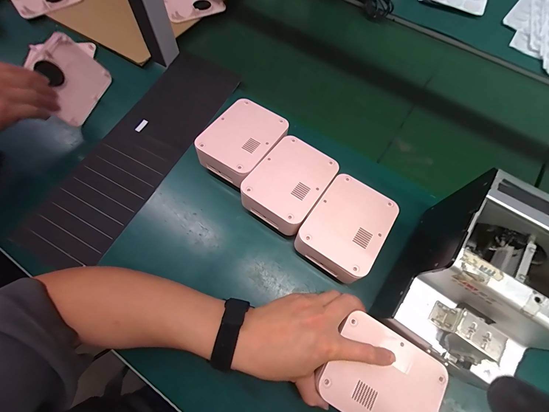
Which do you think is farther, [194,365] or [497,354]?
[194,365]

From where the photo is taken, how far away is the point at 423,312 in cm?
28.2

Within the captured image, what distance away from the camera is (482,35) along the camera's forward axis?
59.4cm

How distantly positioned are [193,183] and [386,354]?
13.63 inches

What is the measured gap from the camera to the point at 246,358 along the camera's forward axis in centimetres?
25.5

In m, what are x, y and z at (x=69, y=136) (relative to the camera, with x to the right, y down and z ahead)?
(-0.357, -0.121, 0.458)

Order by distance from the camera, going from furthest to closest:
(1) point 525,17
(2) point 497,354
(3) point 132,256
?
(1) point 525,17 → (3) point 132,256 → (2) point 497,354

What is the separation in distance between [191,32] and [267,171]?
0.389 m

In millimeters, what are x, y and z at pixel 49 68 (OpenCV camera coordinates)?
(-351, -215, 408)

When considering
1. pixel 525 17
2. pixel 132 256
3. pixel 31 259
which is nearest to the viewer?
pixel 132 256

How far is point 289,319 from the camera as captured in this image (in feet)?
0.890

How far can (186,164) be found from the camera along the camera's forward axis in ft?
1.415

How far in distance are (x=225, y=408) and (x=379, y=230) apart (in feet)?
0.986

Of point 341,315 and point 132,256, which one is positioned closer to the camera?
point 341,315

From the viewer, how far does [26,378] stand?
22.1cm

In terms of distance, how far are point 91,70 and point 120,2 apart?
33.9cm

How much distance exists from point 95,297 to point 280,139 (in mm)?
302

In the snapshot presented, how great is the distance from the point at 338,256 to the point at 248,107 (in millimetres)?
271

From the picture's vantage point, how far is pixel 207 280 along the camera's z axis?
1.213 feet

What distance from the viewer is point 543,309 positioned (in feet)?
0.723

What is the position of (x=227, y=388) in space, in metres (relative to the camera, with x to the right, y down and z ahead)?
(-0.060, 0.235, 0.339)

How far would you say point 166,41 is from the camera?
1.580ft

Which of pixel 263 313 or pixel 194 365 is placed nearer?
pixel 263 313
